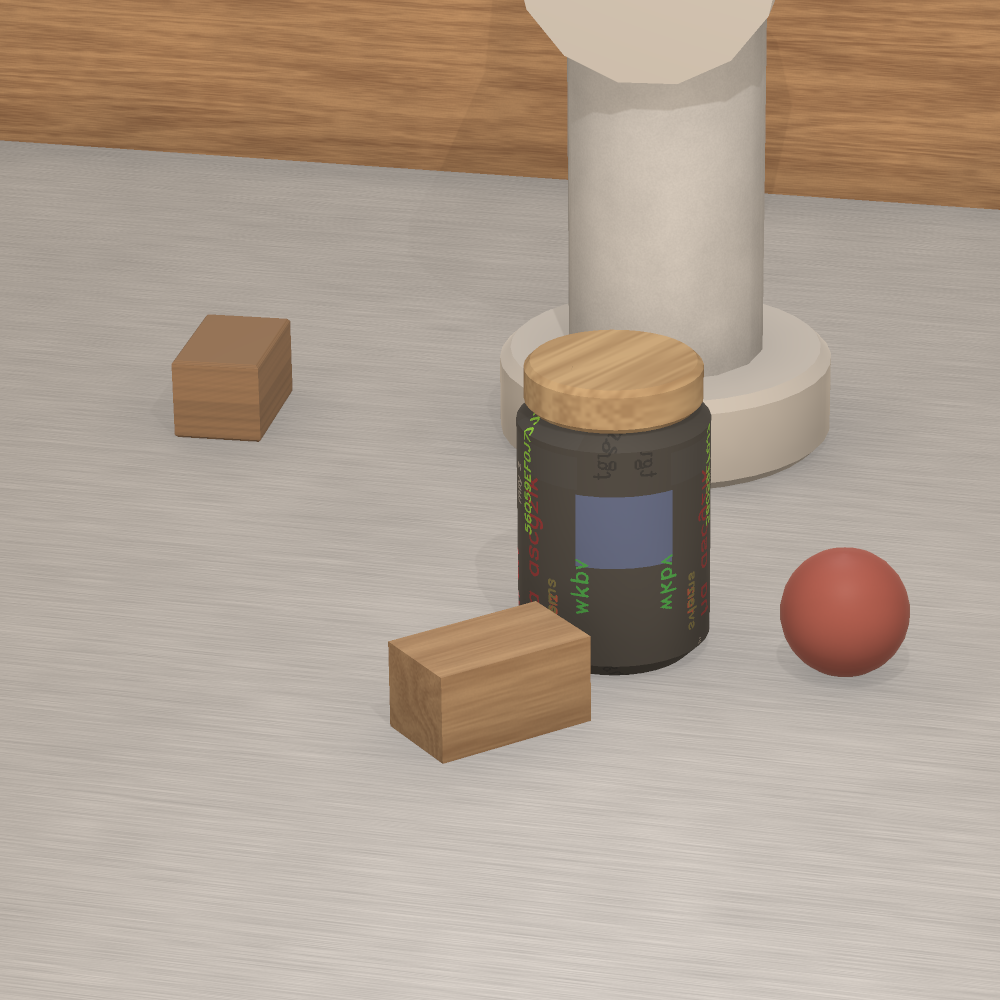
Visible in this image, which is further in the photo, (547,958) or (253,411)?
(253,411)

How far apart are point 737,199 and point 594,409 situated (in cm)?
19.9

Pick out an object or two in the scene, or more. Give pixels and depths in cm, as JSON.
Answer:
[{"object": "jar", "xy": [617, 494], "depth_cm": 133.6}, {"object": "ball", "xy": [845, 612], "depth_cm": 134.0}]

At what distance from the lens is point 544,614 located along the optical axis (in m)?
1.341

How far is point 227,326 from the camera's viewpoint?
1586mm

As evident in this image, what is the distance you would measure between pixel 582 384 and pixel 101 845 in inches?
8.57

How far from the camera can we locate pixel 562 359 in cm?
135.3

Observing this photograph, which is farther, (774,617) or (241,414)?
(241,414)

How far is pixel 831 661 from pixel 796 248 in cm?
43.5

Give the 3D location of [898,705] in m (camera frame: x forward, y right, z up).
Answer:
(1.345, 0.130, -0.067)

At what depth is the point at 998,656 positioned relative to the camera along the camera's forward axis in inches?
54.26

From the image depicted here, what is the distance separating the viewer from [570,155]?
151.4 cm

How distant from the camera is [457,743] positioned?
1.311m

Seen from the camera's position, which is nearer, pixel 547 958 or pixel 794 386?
pixel 547 958

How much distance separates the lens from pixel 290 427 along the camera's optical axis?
1574 millimetres

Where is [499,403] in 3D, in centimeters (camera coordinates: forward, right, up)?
(159.3, 0.0, 3.7)

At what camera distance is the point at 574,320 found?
60.43 inches

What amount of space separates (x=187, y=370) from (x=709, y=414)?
0.886 feet
